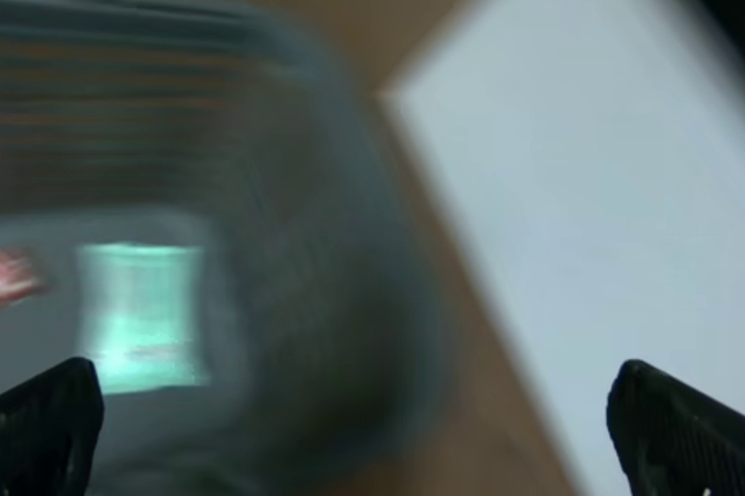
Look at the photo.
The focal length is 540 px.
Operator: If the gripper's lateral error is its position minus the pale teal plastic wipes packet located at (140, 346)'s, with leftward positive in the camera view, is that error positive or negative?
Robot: Negative
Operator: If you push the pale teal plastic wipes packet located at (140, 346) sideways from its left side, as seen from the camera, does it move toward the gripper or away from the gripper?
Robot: Toward the gripper
